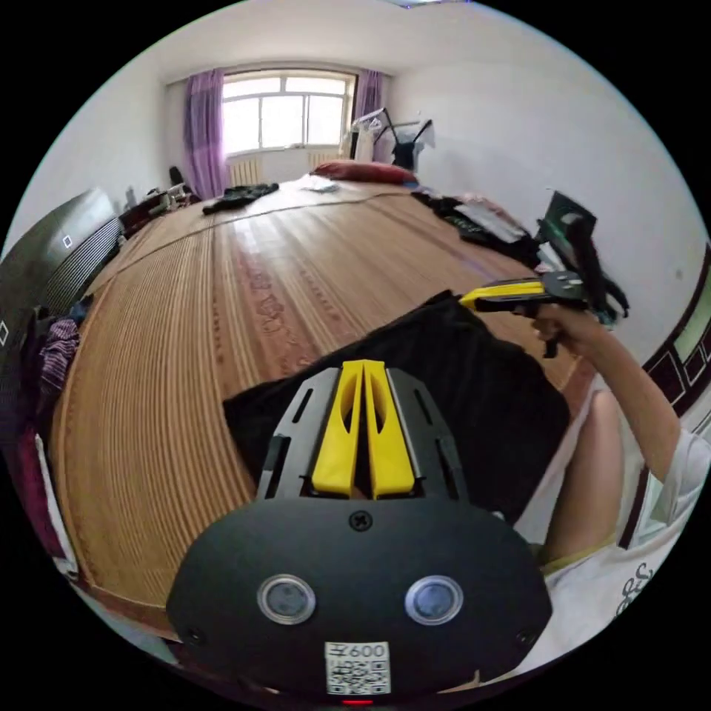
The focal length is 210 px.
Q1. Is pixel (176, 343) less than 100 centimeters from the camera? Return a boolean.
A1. True

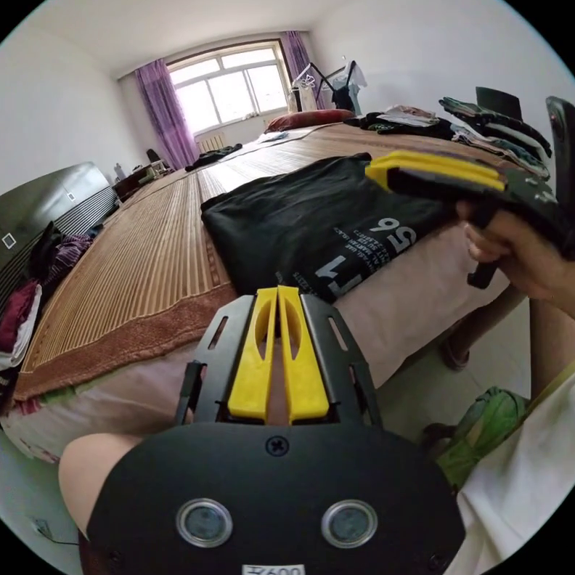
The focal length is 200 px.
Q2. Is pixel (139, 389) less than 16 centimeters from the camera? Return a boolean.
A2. False

